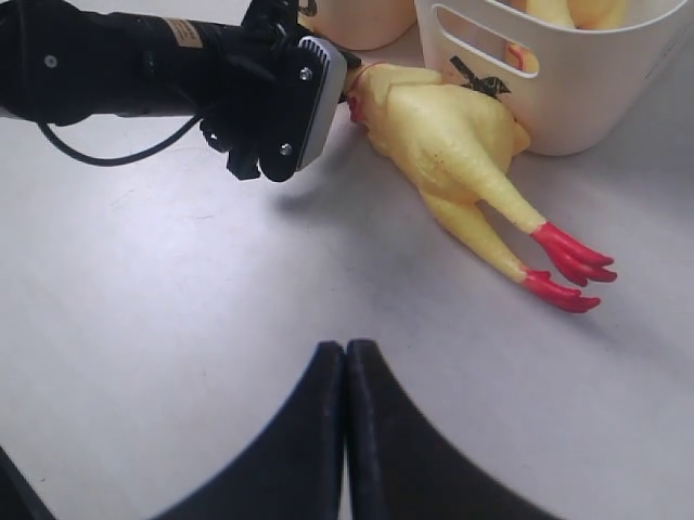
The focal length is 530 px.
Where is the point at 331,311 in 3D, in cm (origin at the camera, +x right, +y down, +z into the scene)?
(-1.0, 5.6, 39.8)

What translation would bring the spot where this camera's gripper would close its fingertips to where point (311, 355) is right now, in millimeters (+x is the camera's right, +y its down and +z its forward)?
(-26, 53, 268)

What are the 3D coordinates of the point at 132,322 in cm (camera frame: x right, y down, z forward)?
(-16.9, 6.8, 42.9)

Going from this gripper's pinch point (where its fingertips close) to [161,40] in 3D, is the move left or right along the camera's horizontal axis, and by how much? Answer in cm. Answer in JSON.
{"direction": "left", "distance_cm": 9.5}

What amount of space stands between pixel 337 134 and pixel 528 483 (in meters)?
0.297

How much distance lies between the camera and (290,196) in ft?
1.460

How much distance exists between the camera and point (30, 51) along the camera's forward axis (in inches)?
8.84

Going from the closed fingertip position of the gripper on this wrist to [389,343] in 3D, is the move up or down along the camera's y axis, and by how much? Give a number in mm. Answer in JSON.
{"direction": "down", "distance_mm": 42}

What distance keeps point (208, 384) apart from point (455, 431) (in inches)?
7.07

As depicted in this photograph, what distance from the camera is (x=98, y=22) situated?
24.9cm

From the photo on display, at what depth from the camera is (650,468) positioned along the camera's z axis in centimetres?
31.9

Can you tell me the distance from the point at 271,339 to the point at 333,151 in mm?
166

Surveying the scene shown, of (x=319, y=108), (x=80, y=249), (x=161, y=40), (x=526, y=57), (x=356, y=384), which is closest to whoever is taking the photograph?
(x=356, y=384)

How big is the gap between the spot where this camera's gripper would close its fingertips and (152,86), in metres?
0.217

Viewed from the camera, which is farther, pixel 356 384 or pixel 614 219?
pixel 614 219

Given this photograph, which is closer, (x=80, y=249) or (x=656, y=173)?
(x=656, y=173)

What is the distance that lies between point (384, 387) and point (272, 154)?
0.831ft

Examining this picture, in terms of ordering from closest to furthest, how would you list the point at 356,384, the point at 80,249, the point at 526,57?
the point at 356,384 < the point at 526,57 < the point at 80,249

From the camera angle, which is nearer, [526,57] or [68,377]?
[526,57]

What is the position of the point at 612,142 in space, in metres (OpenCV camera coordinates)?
(0.202, -0.072, 0.408)

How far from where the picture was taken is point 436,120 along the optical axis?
0.346 metres

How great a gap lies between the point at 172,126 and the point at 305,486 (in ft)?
1.580

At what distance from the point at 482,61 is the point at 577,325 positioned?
187 millimetres

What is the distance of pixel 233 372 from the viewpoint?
1.297ft

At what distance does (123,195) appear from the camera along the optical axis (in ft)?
1.575

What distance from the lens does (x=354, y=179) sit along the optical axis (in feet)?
1.441

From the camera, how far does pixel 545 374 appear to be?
1.154 feet
